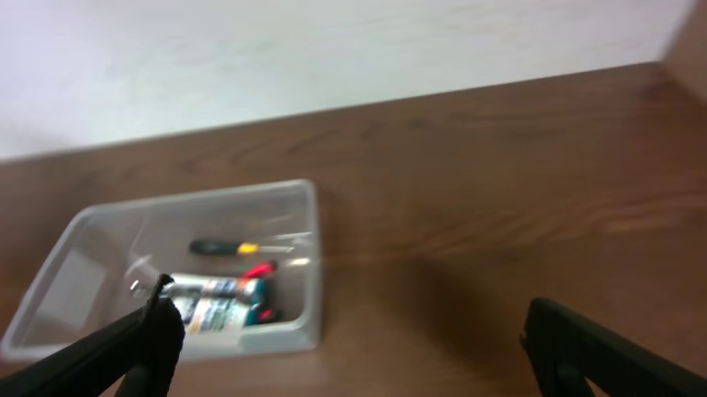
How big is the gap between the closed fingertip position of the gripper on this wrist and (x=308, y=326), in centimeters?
26.8

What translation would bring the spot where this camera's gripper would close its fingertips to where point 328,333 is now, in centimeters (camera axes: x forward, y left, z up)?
(31.9, 2.5, -12.3)

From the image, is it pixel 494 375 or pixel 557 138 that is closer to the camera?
pixel 494 375

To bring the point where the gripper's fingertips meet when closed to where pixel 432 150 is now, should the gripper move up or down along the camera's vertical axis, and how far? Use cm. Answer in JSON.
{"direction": "up", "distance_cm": 11.1}

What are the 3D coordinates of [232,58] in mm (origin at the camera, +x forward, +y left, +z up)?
(608, 200, 235)

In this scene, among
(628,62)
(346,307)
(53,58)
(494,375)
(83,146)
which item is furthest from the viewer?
(83,146)

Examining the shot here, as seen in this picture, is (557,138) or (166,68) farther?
(166,68)

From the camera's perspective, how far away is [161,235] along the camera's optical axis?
49.3 centimetres

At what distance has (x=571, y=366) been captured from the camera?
0.075 m

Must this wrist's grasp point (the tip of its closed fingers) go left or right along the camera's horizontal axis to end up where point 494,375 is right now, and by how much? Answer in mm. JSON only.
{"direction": "right", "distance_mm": 147}

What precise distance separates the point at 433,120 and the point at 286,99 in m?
0.275

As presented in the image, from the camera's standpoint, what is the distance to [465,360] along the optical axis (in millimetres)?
375

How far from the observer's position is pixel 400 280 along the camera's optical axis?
17.49 inches

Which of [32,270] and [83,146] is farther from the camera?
[83,146]

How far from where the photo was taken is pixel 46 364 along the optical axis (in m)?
0.062

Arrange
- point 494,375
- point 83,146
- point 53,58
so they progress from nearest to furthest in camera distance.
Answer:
1. point 494,375
2. point 53,58
3. point 83,146

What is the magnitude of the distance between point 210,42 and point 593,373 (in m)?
0.652

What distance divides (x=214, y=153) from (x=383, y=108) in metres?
0.325

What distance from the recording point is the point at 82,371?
6.3 centimetres

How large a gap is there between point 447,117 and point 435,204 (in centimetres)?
20.4

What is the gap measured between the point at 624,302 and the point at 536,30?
454 mm

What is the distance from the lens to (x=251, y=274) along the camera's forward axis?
0.468 m

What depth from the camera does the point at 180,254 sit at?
51.6cm

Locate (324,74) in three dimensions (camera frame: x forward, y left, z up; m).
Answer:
(0.642, 0.047, 0.220)

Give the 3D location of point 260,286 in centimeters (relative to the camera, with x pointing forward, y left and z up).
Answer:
(42.6, 10.7, -10.6)

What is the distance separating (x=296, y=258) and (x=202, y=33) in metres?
0.394

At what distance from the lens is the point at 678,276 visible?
40.1 centimetres
